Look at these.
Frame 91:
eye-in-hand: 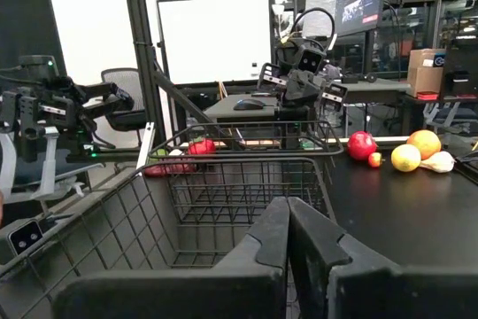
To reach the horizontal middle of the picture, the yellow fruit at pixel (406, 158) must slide left.
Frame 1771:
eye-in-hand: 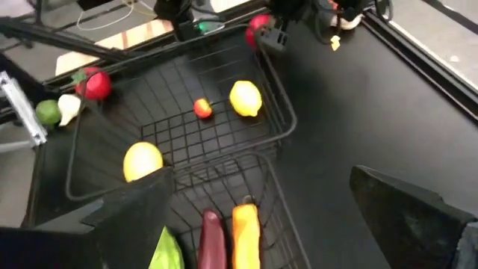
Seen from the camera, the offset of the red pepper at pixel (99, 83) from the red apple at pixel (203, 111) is 22.8 centimeters to the left, 6.4 centimeters up and 5.5 centimeters forward.
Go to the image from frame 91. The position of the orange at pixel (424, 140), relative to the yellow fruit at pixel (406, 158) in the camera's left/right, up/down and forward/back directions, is 5.6 centimeters to the right, 4.0 centimeters up and 3.0 centimeters forward.
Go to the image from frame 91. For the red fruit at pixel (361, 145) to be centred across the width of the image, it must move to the left.
